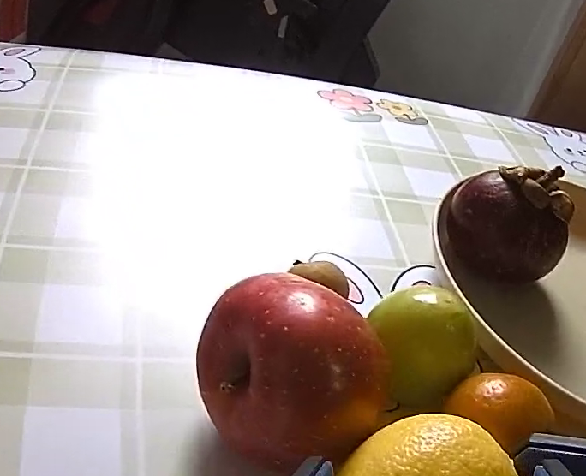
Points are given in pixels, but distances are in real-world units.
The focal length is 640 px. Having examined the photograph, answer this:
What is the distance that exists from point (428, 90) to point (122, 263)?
4.116 ft

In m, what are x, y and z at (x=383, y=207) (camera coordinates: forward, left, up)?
(0.357, -0.050, 0.017)

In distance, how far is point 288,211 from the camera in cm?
33.2

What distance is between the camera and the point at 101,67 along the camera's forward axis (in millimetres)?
421

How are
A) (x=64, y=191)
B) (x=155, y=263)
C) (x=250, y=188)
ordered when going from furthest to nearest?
(x=250, y=188) > (x=64, y=191) > (x=155, y=263)

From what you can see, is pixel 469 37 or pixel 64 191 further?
pixel 469 37

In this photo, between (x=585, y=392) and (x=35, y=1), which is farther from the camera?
(x=35, y=1)

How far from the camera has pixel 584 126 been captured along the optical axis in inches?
26.95

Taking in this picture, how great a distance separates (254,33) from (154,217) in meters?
0.834

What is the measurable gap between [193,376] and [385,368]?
77mm

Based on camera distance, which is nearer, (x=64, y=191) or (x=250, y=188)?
(x=64, y=191)

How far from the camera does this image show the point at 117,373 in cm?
22.9

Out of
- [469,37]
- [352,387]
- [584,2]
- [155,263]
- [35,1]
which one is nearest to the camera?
[352,387]

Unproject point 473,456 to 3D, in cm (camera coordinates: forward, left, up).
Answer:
(16.0, -4.7, -5.9)

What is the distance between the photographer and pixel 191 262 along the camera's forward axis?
0.285 m

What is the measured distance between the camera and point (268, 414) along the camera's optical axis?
180mm

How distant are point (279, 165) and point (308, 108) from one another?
84 millimetres

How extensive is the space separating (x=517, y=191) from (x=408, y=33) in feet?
3.785

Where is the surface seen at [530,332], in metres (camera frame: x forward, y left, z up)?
(0.289, -0.113, -0.044)

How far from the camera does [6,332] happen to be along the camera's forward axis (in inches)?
9.12

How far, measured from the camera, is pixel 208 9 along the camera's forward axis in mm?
1110

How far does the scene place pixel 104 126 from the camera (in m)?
0.360

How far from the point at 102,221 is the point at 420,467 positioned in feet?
0.642
